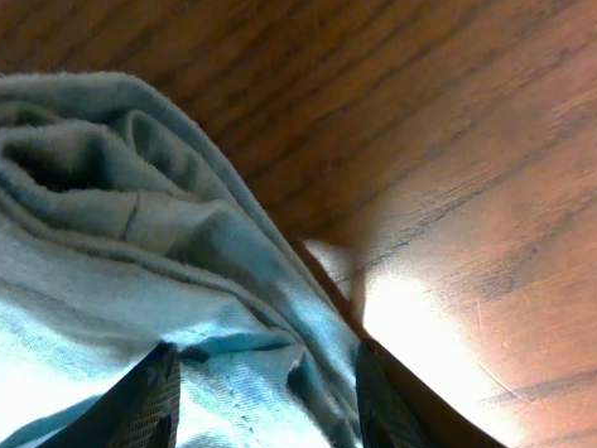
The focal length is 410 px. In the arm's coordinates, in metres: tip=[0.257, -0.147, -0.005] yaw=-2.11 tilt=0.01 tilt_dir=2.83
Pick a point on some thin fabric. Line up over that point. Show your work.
Thin fabric: at (76, 244)
Going straight down, the gripper lands at: (264, 374)
Gap right in the image ≈ -0.032 m
Gap up in the image ≈ 0.040 m
Image right, in the arm's axes = (cos(yaw), sin(yaw)) = (cos(-2.11), sin(-2.11)) = (-0.513, -0.858)
Image up, in the arm's axes = (-sin(yaw), cos(yaw)) = (0.858, -0.513)
Move = gap right · image right + gap up · image up = -0.032 · (-0.513, -0.858) + 0.040 · (0.858, -0.513) = (0.051, 0.007) m
Goal = tip + move = (0.257, -0.147) + (0.051, 0.007) = (0.308, -0.140) m
Length of the move = √(0.051² + 0.007²) = 0.051 m
Already lined up (within 0.02 m)? 0.051 ≥ 0.02, so no
